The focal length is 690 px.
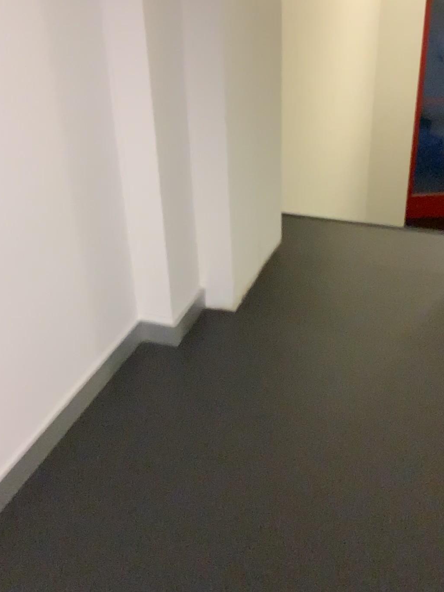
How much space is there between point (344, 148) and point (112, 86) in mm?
3058

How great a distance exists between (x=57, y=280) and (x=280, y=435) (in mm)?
741

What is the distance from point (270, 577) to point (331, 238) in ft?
5.58

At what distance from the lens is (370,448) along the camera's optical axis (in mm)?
1889

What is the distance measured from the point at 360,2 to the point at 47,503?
12.8 ft

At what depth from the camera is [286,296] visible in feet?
8.41

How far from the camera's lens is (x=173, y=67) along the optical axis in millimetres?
2037

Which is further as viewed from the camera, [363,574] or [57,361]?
[57,361]

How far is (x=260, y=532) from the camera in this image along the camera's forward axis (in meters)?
1.66

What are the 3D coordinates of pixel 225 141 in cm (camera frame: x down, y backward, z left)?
(-49, -216, -1)

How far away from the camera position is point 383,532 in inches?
65.1

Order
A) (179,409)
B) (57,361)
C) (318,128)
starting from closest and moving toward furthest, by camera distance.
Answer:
(57,361) < (179,409) < (318,128)

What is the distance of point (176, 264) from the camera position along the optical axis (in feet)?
7.54

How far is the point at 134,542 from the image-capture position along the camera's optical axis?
1651 millimetres

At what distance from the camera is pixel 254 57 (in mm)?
2314

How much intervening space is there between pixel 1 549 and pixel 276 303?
126 cm

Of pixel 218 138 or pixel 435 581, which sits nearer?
pixel 435 581

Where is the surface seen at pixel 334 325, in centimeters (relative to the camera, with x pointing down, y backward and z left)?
(10, -240, -39)

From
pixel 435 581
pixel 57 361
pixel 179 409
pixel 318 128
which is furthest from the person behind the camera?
pixel 318 128

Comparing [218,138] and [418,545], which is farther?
[218,138]

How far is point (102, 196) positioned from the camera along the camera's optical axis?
1.97m

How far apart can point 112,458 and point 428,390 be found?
94cm

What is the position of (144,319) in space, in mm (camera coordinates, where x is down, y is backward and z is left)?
(76, -2283, 255)
